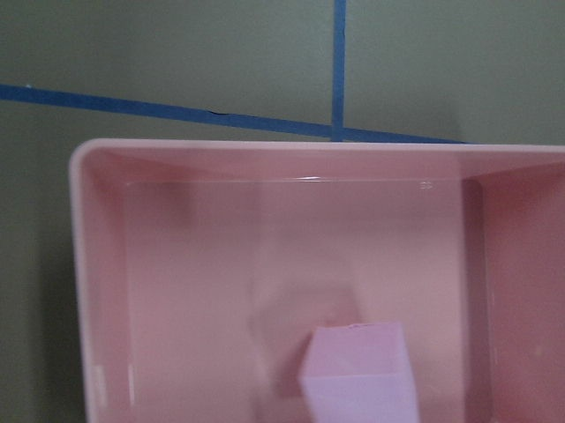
- does the spot at [389, 71] exceed 0.2 m in distance from the camera
Return a boolean.
- True
- depth of the spot at [286, 133]
- 0.325 m.
- How far off is the spot at [457, 411] from whoever took this picture?
- 0.357 m.
- Kindly provide the distance between the spot at [389, 71] and the spot at [527, 345].
- 0.252 m.
- How far does the camera sit from the spot at [435, 62]?
- 0.358 m.
- Does the spot at [527, 345] or the spot at [35, 91] sit farther from the camera?
- The spot at [527, 345].
- Distance from the spot at [354, 263] to the spot at [457, 411]?
- 0.164 m.
